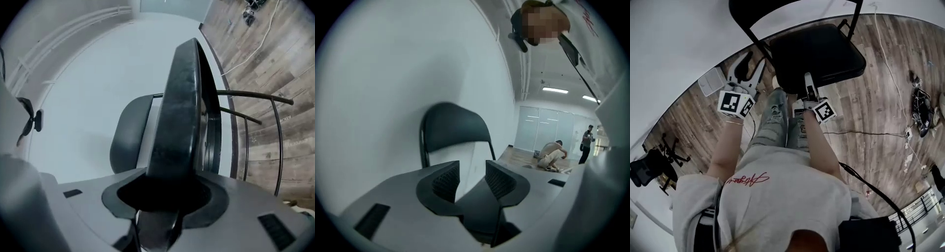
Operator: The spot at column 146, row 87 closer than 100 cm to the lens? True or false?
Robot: True
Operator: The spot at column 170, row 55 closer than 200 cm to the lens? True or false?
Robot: True
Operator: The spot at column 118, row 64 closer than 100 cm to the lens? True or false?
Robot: True
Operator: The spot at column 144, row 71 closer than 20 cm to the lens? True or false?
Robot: False
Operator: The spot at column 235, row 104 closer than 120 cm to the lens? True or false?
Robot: True
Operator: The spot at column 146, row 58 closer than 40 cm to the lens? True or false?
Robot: False
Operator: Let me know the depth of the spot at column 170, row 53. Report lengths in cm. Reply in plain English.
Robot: The spot at column 170, row 53 has a depth from the camera of 69.1 cm.
